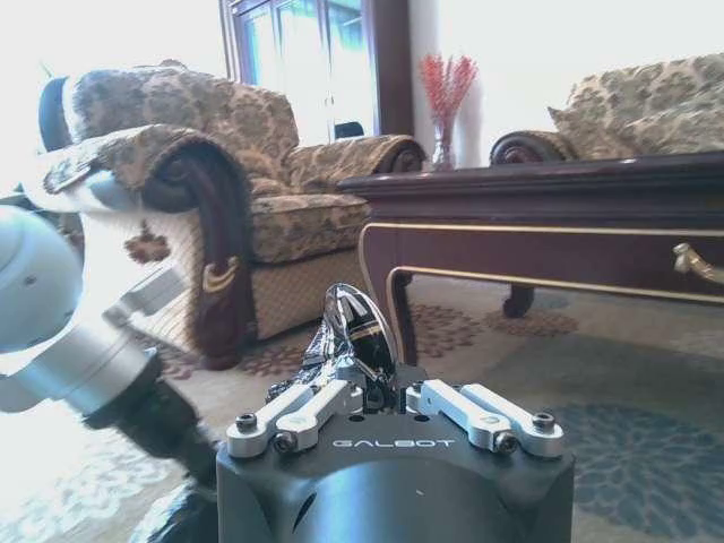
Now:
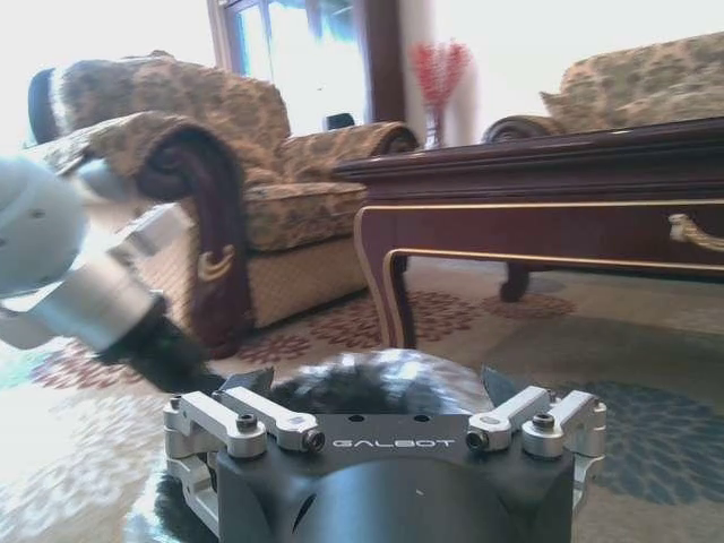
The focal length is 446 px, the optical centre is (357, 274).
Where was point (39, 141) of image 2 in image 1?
[49, 149]
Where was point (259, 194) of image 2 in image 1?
[265, 206]
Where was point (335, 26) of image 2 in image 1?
[345, 35]
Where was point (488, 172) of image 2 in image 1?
[491, 195]
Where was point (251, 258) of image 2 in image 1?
[255, 269]
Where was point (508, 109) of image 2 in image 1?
[515, 122]
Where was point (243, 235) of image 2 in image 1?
[248, 247]
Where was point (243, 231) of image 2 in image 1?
[248, 242]
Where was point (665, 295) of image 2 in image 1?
[670, 315]
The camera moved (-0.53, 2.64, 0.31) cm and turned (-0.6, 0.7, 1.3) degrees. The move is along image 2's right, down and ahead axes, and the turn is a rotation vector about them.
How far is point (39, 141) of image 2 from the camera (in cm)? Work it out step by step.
Match in image 1: (49, 149)
Lens distortion: small
Corrected for the turn = (49, 149) rotated by (0.6, -0.7, -1.3) degrees = (37, 150)
Shift in y = 150 − 141 = 9 px, too small to triangulate
Estimated depth ≈ 158.3 cm
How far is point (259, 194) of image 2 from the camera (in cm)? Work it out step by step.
Match in image 1: (265, 206)
Lens distortion: small
Corrected for the turn = (265, 206) rotated by (0.6, -0.7, -1.3) degrees = (258, 203)
Shift in y = 203 − 194 = 9 px, too small to triangulate
Estimated depth ≈ 130.6 cm
